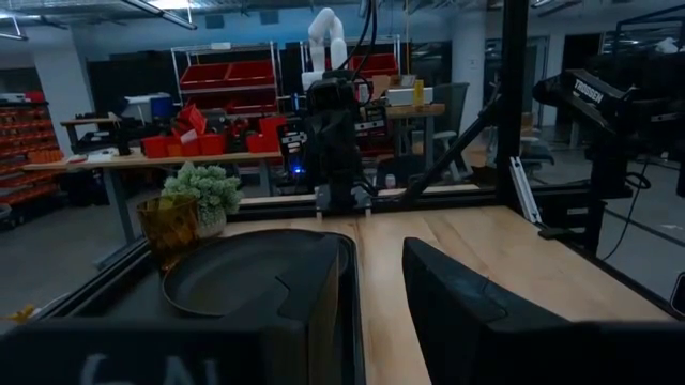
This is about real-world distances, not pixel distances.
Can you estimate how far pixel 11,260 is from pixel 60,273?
Approximately 2.1 feet
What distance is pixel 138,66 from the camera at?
Approximately 14.9 feet
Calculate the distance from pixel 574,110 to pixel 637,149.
Approximately 0.6 feet
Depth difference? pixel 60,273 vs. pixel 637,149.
Approximately 5.4 feet
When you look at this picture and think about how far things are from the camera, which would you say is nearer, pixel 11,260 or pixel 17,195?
Pixel 11,260
